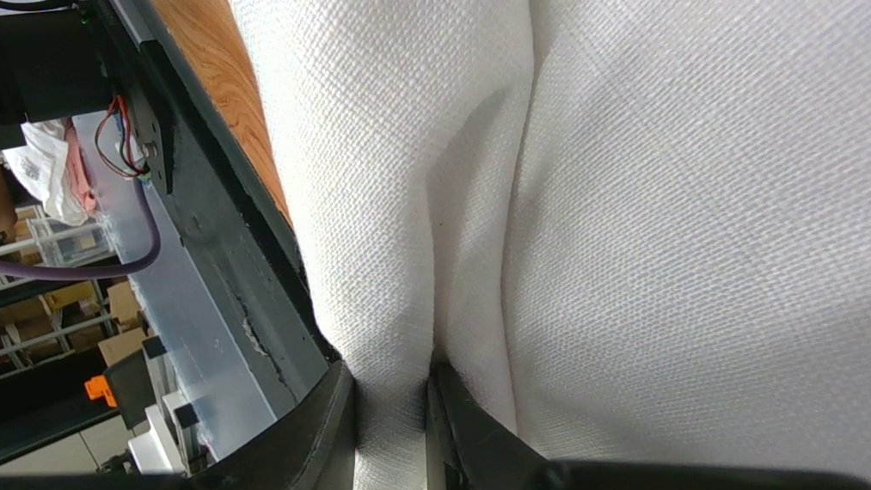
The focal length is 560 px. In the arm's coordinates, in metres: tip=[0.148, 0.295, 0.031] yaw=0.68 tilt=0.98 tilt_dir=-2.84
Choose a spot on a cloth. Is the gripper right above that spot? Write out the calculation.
Cloth: pixel (616, 187)
Going straight down, the gripper lands at: (445, 344)
Gap right in the picture ≈ 0.043 m
Gap up in the picture ≈ 0.060 m
Picture right, in the arm's axes = (cos(yaw), sin(yaw)) = (cos(0.68), sin(0.68)) = (0.778, 0.629)
Picture up, in the arm's axes = (-sin(yaw), cos(yaw)) = (-0.629, 0.778)
Move = gap right · picture right + gap up · picture up = 0.043 · (0.778, 0.629) + 0.060 · (-0.629, 0.778) = (-0.004, 0.074) m
Target = tip + move = (0.148, 0.295) + (-0.004, 0.074) = (0.144, 0.369) m
Distance to move = √((-0.004)² + 0.074²) = 0.074 m
Lined up (within 0.02 m)? 0.074 ≥ 0.02, so no
